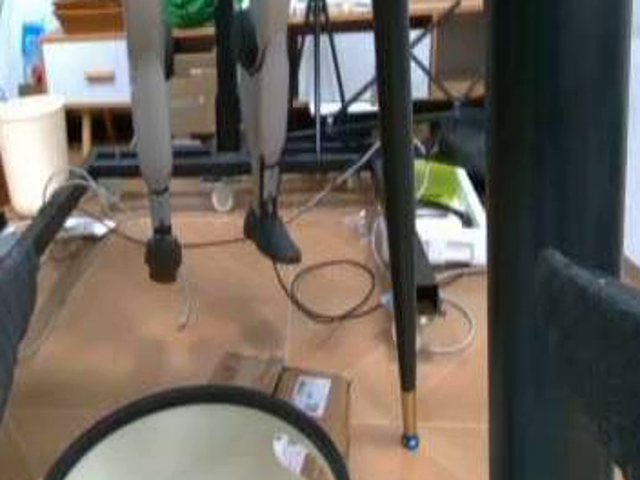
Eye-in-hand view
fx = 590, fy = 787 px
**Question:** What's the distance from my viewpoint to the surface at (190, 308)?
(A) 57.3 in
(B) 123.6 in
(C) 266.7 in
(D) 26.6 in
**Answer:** (A) 57.3 in

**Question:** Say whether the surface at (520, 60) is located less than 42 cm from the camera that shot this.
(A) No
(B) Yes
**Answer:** (B) Yes

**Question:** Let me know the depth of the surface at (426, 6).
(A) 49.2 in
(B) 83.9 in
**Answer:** (B) 83.9 in

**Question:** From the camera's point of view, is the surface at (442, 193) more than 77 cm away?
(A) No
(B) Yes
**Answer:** (B) Yes

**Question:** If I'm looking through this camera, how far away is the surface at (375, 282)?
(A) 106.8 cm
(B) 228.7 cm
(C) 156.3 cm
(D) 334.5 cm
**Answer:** (C) 156.3 cm

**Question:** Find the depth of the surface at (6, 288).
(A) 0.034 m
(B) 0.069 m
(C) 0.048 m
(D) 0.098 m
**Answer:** (D) 0.098 m

